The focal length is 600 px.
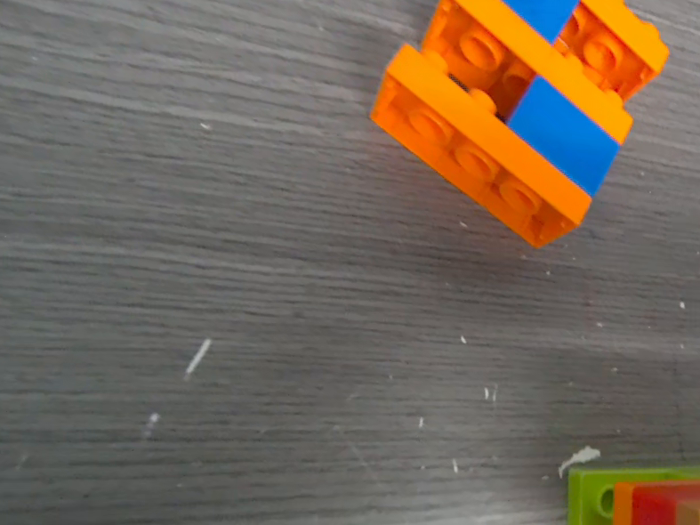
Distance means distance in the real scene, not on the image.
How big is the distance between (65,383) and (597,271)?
5.88 inches

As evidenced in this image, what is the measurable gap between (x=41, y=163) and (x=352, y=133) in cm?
7.4

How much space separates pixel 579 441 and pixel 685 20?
0.162 m

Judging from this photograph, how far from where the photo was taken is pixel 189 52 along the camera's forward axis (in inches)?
7.35

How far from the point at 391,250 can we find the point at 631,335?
0.086 m

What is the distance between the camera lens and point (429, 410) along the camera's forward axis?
0.579 ft

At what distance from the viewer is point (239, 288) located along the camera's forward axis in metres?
0.177

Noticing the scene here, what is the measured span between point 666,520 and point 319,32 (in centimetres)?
15.9

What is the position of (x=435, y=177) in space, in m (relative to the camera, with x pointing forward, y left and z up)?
(0.189, -0.027, 0.025)

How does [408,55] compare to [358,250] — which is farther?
[358,250]

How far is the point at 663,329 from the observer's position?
0.191 meters

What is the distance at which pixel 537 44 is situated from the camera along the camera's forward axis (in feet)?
0.547

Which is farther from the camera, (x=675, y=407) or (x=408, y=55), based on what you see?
(x=675, y=407)

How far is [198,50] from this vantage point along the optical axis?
0.187m

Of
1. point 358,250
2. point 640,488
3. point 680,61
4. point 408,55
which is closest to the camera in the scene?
point 640,488

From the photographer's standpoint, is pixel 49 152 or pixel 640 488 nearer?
pixel 640 488

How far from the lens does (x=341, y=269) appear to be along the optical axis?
18.1 cm

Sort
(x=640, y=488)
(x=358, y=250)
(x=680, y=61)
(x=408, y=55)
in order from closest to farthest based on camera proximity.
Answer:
(x=640, y=488), (x=408, y=55), (x=358, y=250), (x=680, y=61)

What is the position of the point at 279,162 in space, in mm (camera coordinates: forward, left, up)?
(184, 17, 26)

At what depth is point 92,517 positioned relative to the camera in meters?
0.163

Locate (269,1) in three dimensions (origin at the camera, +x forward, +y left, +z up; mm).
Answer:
(192, 19, 69)

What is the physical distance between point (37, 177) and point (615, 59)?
0.527 feet

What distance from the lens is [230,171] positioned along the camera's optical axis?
0.182m
